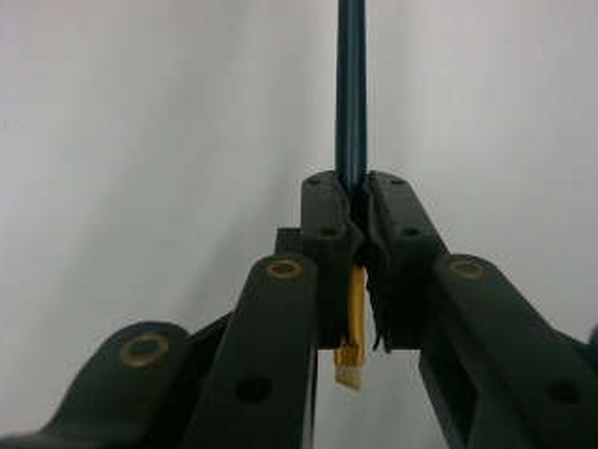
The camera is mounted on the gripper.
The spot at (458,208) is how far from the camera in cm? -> 14 centimetres
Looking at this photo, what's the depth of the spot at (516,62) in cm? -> 14 centimetres
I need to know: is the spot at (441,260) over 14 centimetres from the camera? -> No
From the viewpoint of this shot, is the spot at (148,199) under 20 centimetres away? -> Yes
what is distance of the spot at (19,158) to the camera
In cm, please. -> 14 centimetres
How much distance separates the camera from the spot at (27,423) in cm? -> 14 centimetres
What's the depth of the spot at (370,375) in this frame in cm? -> 14 centimetres
